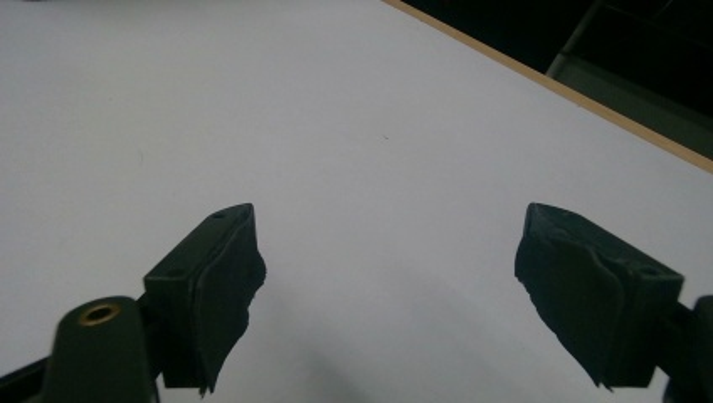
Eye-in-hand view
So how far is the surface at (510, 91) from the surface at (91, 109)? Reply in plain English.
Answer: Around 337 mm.
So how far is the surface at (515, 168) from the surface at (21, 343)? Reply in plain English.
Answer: Around 273 mm.
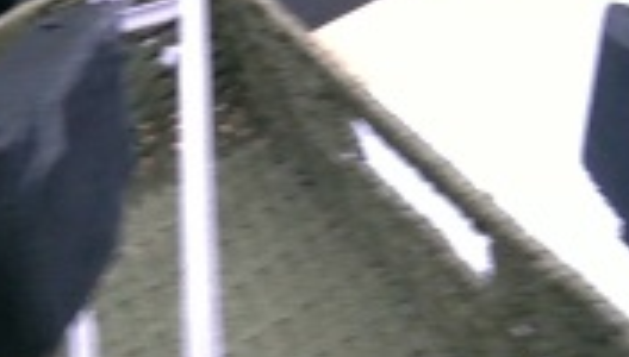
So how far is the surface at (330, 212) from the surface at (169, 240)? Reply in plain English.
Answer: Around 79 mm.
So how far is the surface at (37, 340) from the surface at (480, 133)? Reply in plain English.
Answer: Around 336 mm.
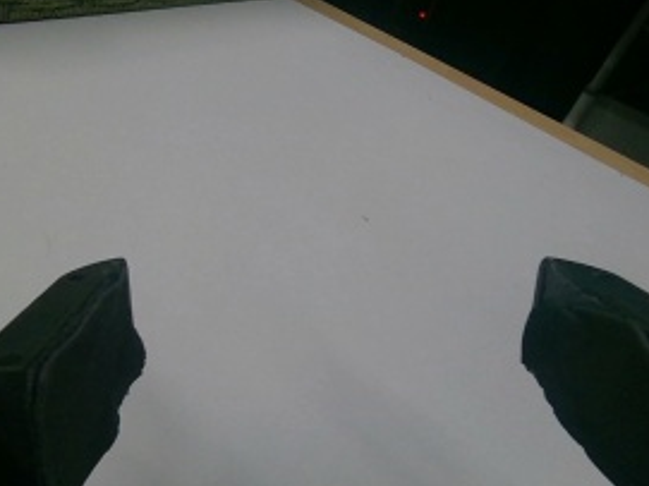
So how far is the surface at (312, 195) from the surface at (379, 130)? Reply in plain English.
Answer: Around 101 mm.
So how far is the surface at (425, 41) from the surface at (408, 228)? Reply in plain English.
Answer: Around 1791 mm.
